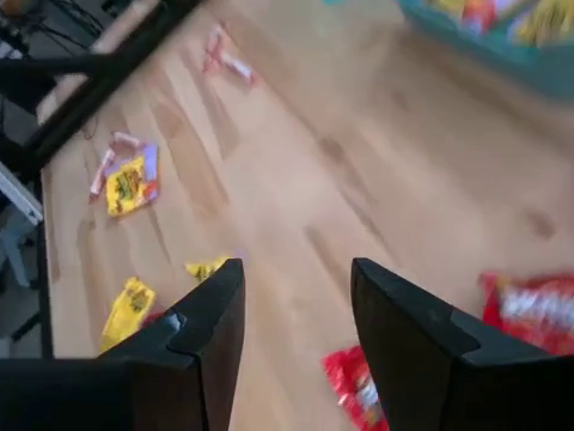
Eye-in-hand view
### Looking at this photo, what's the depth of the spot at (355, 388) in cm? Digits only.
24.4

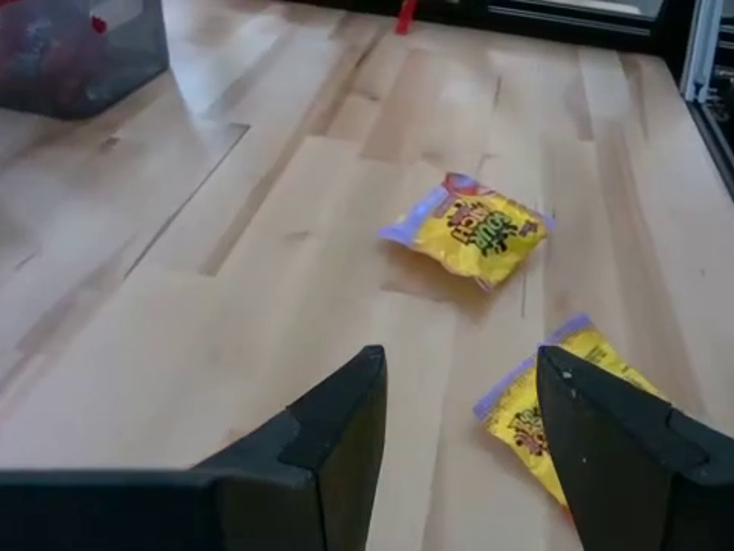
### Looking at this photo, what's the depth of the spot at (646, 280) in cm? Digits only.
27.4

